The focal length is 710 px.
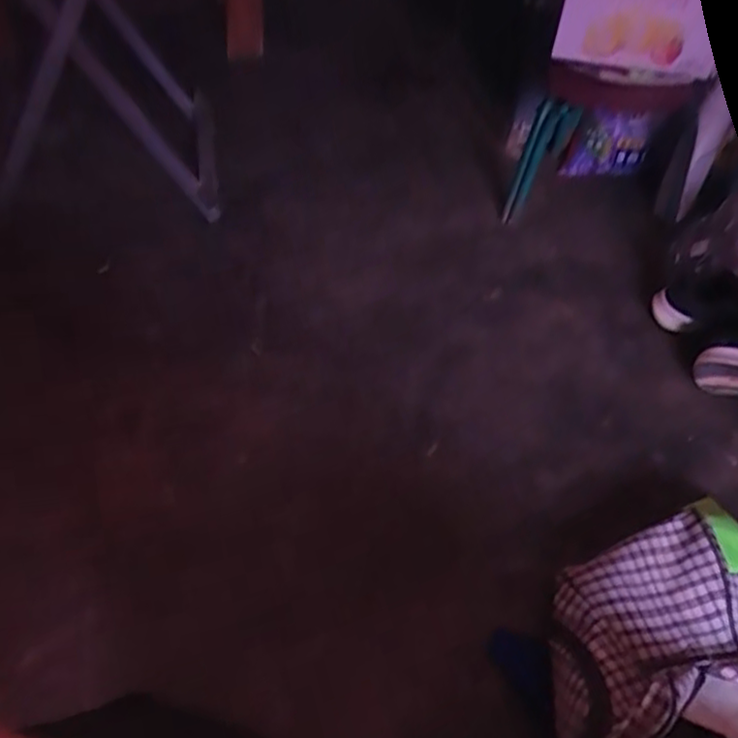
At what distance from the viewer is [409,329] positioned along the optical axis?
99.6cm

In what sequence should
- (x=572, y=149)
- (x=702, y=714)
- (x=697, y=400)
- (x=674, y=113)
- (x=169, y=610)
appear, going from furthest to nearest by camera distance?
(x=572, y=149), (x=674, y=113), (x=697, y=400), (x=169, y=610), (x=702, y=714)

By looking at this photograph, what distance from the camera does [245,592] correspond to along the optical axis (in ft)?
2.786

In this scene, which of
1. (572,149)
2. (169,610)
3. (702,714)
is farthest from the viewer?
(572,149)

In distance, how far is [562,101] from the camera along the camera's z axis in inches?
43.84

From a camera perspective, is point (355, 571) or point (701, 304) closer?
point (355, 571)

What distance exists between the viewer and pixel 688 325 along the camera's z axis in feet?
3.648

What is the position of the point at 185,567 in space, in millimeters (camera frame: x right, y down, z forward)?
(-222, 240, 855)

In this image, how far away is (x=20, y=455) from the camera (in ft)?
3.227

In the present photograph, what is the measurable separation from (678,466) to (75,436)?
2.697 feet

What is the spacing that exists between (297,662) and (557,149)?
103.6cm

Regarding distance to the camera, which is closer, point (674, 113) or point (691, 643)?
point (691, 643)

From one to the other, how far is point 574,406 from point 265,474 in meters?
0.441

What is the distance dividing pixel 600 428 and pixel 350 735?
52.4cm

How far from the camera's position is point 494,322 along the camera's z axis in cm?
105.9

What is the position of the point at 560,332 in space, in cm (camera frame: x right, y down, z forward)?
(29.9, -5.7, 110.4)

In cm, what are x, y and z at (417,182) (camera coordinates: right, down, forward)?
(8.6, -32.6, 123.7)

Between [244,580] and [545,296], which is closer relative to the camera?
[244,580]

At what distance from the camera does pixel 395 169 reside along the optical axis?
121.7 centimetres

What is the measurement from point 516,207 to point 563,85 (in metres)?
0.205

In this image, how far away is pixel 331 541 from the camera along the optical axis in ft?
2.862

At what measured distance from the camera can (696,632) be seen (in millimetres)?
765

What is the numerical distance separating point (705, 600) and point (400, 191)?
74.6 cm
